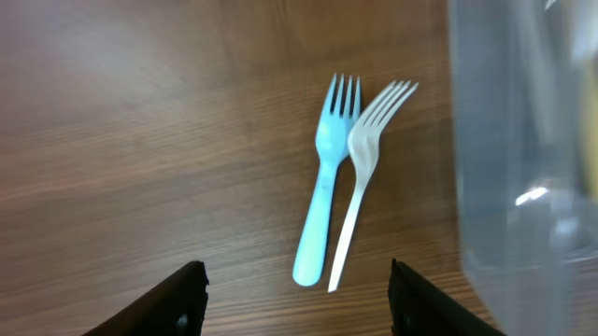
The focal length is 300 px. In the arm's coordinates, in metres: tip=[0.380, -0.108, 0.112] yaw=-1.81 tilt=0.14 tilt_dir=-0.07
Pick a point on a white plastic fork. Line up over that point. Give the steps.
White plastic fork: pixel (364, 135)
Spot straight below the gripper: (302, 162)
Gap right in the picture ≈ 0.040 m
Gap up in the picture ≈ 0.022 m
Picture right, in the arm's axes = (cos(yaw), sin(yaw)) = (cos(-1.81), sin(-1.81)) = (-0.237, -0.972)
Picture up, in the arm's axes = (-sin(yaw), cos(yaw)) = (0.972, -0.237)
Move = gap right * picture right + gap up * picture up = 0.040 * (-0.237, -0.972) + 0.022 * (0.972, -0.237) = (0.012, -0.044) m
New position = tip + move = (0.380, -0.108) + (0.012, -0.044) = (0.392, -0.152) m
Distance to move = sqrt(0.012^2 + (-0.044)^2) = 0.046 m
Lined up before moving (within 0.02 m)? 0.046 >= 0.02, so no
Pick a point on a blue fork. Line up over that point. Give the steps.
Blue fork: pixel (337, 121)
Spot straight below the gripper: (302, 162)
Gap right in the picture ≈ 0.022 m
Gap up in the picture ≈ 0.030 m
Picture right, in the arm's axes = (cos(yaw), sin(yaw)) = (cos(-1.81), sin(-1.81)) = (-0.237, -0.972)
Picture up, in the arm's axes = (-sin(yaw), cos(yaw)) = (0.972, -0.237)
Move = gap right * picture right + gap up * picture up = 0.022 * (-0.237, -0.972) + 0.030 * (0.972, -0.237) = (0.024, -0.028) m
New position = tip + move = (0.380, -0.108) + (0.024, -0.028) = (0.404, -0.136) m
Distance to move = sqrt(0.024^2 + (-0.028)^2) = 0.037 m
Lined up before moving (within 0.02 m)? 0.037 >= 0.02, so no
